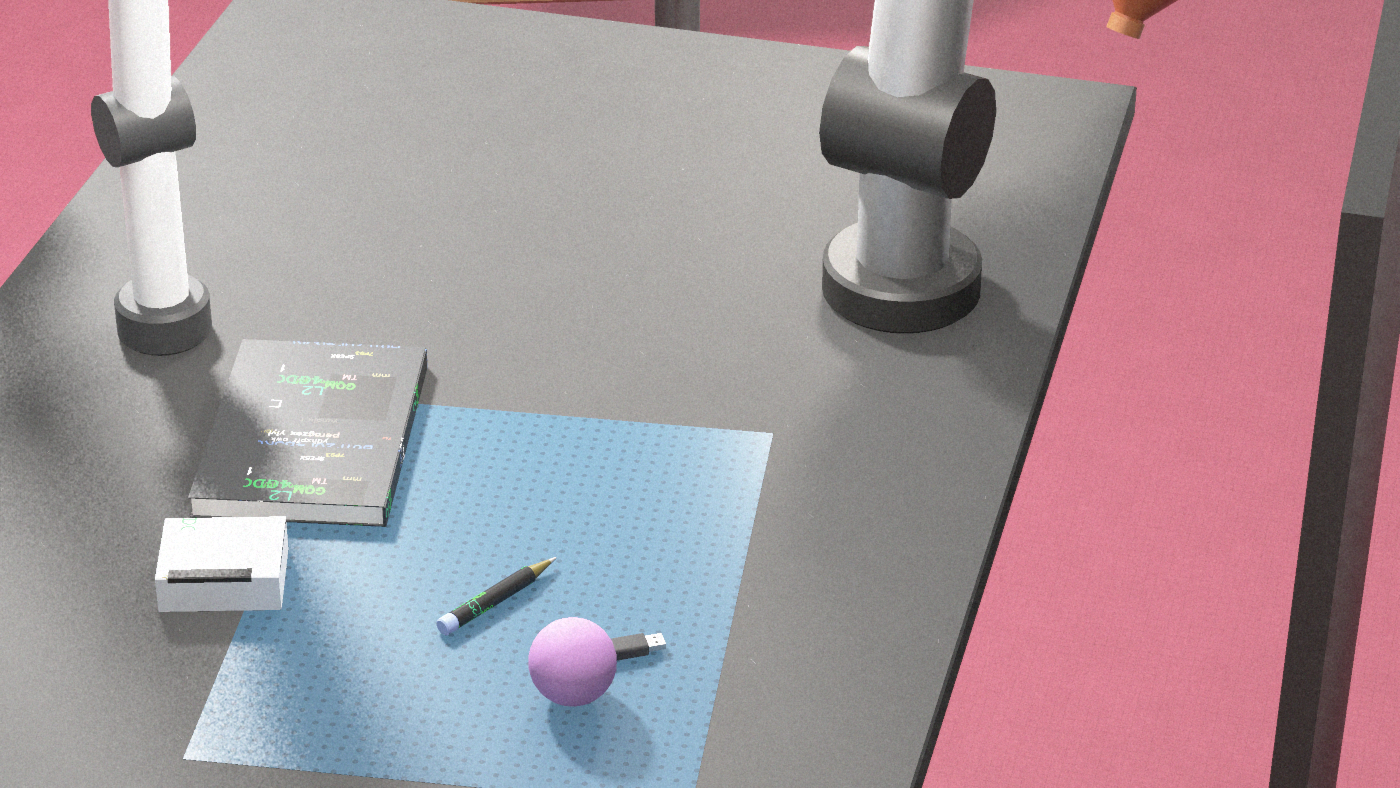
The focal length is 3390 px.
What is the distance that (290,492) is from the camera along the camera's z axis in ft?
7.683

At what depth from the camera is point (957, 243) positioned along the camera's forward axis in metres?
2.583

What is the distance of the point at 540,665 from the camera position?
215.0 centimetres

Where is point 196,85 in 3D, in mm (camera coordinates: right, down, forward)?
(-424, -260, 2857)

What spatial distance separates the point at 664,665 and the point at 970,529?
25.8 centimetres

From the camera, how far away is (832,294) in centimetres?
255.7

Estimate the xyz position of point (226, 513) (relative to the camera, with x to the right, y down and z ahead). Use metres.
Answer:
(-0.327, 0.083, 2.345)

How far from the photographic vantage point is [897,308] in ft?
8.287

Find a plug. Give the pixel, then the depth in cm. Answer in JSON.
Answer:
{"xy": [637, 645], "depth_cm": 221.5}

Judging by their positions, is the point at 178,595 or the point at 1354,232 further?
the point at 178,595

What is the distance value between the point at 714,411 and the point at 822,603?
0.781 feet

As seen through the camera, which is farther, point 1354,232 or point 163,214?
point 163,214

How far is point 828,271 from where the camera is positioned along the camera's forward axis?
2.556 m

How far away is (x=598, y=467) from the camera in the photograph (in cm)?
239.8

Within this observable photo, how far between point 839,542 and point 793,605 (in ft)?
0.256

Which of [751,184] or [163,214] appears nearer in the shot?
[163,214]

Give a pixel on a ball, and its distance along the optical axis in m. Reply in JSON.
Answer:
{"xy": [572, 661], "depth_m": 2.142}

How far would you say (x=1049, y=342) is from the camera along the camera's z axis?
8.310ft

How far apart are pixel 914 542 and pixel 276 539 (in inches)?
17.09
